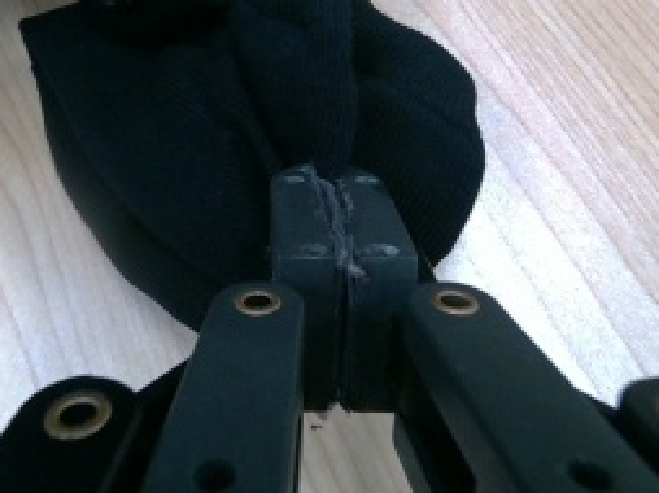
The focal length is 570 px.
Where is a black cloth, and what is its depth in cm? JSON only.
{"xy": [302, 84], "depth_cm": 9.3}
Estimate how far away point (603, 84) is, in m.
0.12
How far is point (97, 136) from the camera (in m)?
0.11
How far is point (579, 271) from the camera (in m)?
0.11
